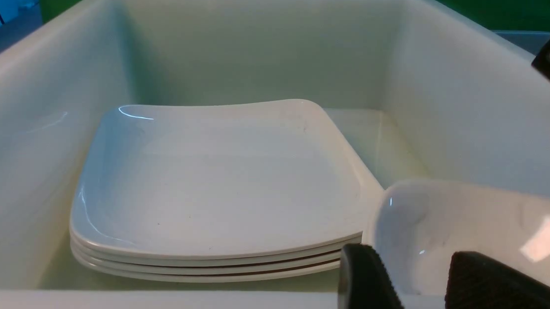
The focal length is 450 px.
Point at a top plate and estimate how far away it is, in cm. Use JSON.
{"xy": [234, 180], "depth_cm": 38.3}
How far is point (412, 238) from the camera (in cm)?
26.8
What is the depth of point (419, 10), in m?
0.497
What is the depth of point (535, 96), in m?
0.310
